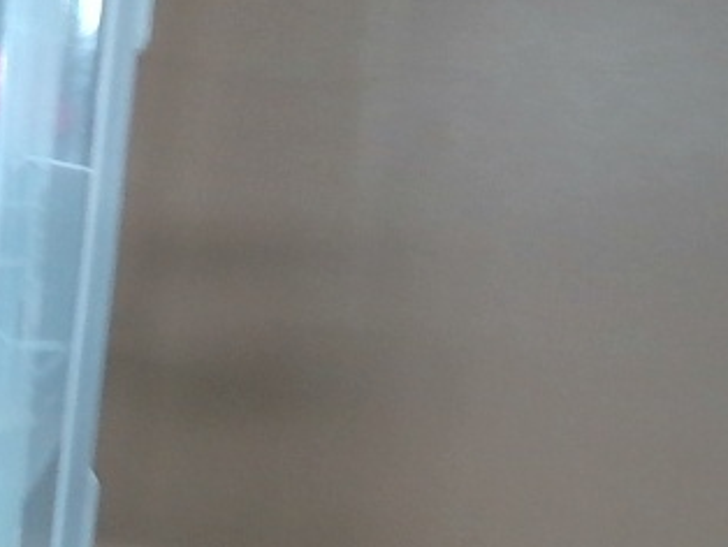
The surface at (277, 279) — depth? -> 0.573 meters.
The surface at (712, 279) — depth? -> 0.561 meters.
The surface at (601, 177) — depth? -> 0.555 meters.
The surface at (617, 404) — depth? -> 0.576 meters.
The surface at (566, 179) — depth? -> 0.556 meters.
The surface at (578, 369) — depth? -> 0.574 meters.
